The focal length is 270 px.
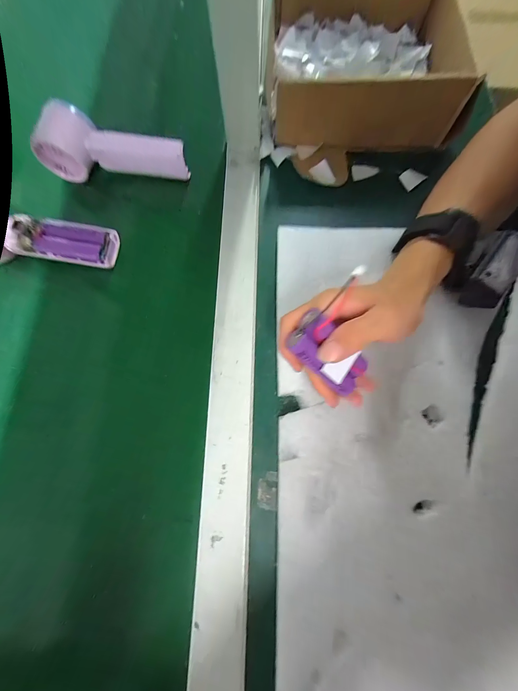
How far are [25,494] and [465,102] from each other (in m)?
0.799

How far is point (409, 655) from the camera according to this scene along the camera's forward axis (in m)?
0.194

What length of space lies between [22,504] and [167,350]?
351 mm

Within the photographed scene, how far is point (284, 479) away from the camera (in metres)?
0.228

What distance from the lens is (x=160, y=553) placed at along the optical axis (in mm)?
467

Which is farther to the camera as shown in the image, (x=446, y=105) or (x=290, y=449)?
(x=446, y=105)

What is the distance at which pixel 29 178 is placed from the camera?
468 mm

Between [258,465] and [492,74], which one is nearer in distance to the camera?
[258,465]

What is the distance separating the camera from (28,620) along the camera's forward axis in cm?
34.4

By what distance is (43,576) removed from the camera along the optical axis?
0.390 meters

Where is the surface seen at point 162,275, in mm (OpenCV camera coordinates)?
(-193, -141, 543)

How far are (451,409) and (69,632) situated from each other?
53.2cm

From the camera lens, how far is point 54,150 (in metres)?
0.294

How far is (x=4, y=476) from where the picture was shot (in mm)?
443

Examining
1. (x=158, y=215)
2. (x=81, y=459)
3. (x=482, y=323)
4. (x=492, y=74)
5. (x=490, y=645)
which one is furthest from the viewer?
(x=492, y=74)

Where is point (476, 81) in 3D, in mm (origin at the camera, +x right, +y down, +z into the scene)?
(209, -254, 261)

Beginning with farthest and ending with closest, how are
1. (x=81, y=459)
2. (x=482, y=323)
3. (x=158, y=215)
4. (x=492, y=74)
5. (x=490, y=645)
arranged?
(x=492, y=74) > (x=81, y=459) > (x=158, y=215) > (x=482, y=323) > (x=490, y=645)

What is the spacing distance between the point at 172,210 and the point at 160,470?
1.645 ft

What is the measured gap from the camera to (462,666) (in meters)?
0.190

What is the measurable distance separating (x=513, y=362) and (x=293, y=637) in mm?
274

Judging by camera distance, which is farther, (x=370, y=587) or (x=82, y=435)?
(x=82, y=435)

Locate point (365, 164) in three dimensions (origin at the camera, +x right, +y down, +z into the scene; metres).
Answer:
(0.128, -0.217, 0.325)

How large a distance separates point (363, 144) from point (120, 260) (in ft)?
1.430
